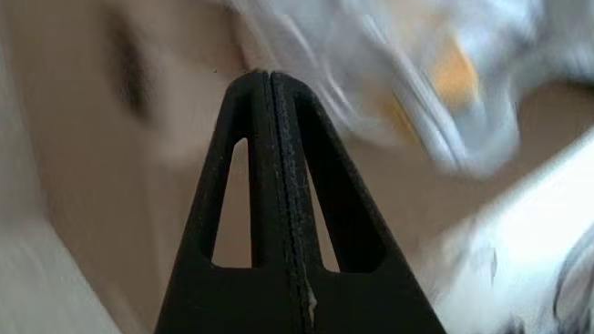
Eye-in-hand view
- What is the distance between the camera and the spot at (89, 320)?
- Looks like 38 cm.
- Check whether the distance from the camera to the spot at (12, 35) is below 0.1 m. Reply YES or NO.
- NO
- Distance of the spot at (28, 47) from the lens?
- The depth is 22 cm.
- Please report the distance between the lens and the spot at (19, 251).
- Looks like 31 cm.
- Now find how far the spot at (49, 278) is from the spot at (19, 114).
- Around 12 cm.
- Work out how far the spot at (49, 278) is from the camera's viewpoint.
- Its depth is about 33 cm.
